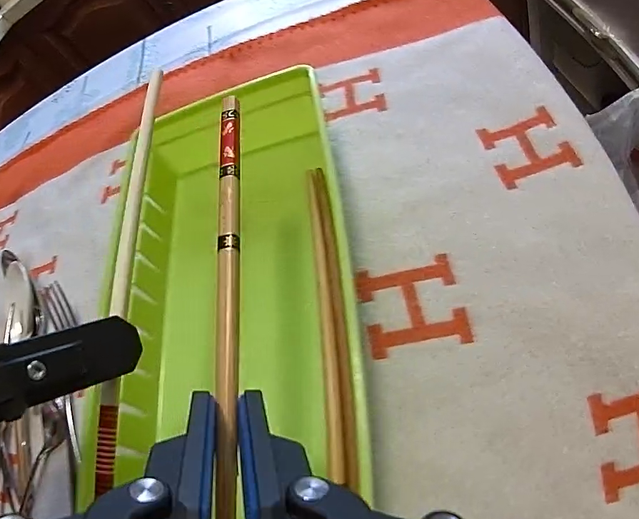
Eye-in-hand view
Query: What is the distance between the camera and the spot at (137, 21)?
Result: ~29.5 inches.
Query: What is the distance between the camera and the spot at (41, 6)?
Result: ~25.8 inches.
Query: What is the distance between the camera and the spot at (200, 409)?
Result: ~4.0 inches.
